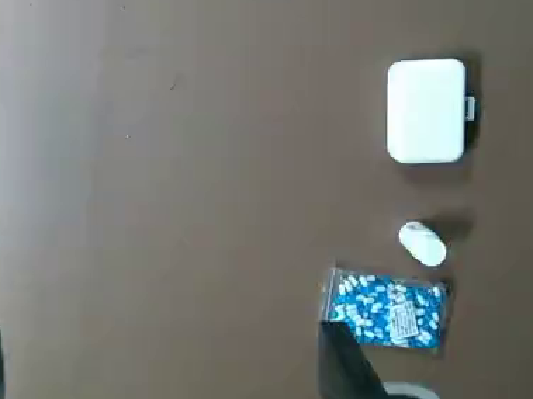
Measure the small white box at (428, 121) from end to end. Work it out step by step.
Real size ≈ 10.7 cm
Edge pixels: (428, 59), (428, 162)
Size in pixels = 162 - 59 = 103 px
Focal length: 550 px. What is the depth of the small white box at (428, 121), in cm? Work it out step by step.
Depth = focal length * real size / size in pixels = 550 * 10.7 / 103 = 57.1 cm
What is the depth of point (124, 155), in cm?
61.4
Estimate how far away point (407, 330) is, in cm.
61.8
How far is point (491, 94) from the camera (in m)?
0.590
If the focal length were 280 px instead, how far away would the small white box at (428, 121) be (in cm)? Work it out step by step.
Depth = focal length * real size / size in pixels = 280 * 10.7 / 103 = 29.1 cm
